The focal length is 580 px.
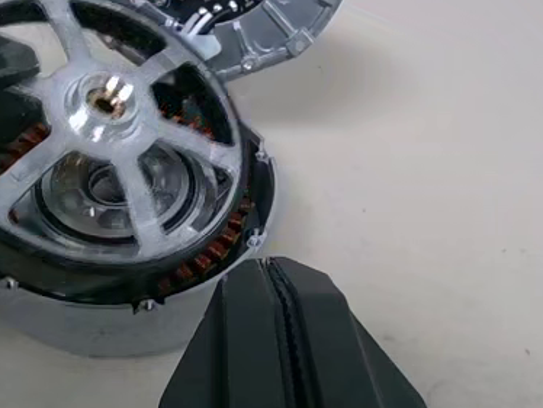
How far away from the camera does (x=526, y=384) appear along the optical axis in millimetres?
172

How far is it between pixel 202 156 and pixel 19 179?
0.160 ft

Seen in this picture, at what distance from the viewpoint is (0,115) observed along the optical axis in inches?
4.60

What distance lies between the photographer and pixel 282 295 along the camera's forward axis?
0.262ft

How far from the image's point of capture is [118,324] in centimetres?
13.8

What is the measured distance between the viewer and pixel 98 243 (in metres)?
0.14

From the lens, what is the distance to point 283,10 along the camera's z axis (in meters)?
0.18

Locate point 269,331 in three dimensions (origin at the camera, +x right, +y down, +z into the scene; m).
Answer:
(0.000, 0.016, 0.071)

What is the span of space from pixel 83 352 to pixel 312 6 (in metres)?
0.12

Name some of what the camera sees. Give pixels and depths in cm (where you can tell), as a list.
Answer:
- spoked rotor (105,161)
- motor housing (80,307): 12.9 cm

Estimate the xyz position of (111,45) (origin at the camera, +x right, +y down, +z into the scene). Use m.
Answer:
(-0.049, -0.048, 0.170)

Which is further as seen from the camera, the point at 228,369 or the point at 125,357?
the point at 125,357

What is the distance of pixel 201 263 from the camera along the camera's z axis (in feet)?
0.46

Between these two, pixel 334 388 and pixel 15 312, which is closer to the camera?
pixel 334 388

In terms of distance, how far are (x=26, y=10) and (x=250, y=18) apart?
0.07 meters

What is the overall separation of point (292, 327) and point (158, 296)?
69 mm

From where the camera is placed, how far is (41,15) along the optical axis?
6.01 inches

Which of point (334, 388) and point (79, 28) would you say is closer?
point (334, 388)
